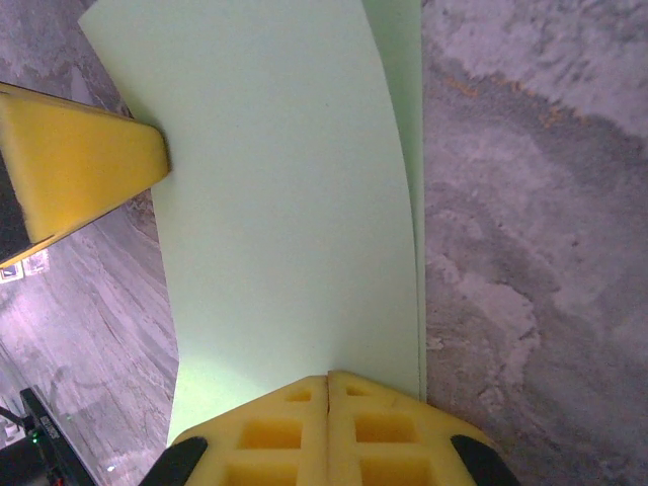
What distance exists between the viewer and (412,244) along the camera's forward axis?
0.231 ft

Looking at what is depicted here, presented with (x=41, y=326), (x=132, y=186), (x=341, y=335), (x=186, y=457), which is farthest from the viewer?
(x=41, y=326)

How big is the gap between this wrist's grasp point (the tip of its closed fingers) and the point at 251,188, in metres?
0.052

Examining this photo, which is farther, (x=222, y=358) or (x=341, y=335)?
(x=222, y=358)

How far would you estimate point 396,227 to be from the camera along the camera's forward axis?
0.072m

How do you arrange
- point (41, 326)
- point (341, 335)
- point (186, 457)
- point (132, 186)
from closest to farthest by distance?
point (186, 457), point (341, 335), point (132, 186), point (41, 326)

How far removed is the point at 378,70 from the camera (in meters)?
0.066

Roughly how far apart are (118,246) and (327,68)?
0.427ft

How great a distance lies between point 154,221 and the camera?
0.447 feet

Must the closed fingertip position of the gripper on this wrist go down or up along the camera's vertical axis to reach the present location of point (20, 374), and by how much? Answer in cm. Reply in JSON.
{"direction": "down", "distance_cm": 12.8}

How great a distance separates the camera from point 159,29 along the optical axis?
0.346 feet

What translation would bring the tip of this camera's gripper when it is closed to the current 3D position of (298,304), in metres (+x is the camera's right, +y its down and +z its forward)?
(-0.008, -0.021, 0.002)

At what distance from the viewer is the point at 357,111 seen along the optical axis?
71 mm

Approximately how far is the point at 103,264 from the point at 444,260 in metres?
0.169

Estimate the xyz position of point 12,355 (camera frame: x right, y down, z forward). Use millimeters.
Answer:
(-397, 143, 497)

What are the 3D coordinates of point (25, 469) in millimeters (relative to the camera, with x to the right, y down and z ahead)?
(-288, 217, 377)

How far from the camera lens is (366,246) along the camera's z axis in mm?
77

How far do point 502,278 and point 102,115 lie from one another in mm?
102

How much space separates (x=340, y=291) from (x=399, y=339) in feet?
0.052

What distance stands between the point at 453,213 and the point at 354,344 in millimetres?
37

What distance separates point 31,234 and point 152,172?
0.110ft

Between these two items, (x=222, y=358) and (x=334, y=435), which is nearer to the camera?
(x=334, y=435)

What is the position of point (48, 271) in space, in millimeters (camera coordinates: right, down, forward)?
(-183, 19, 259)

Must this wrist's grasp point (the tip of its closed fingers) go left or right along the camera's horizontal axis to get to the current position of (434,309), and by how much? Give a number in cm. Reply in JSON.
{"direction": "right", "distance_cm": 1.9}

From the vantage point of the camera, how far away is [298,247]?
90 millimetres

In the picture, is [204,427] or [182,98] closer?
[204,427]

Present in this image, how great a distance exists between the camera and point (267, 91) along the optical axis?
0.085 metres
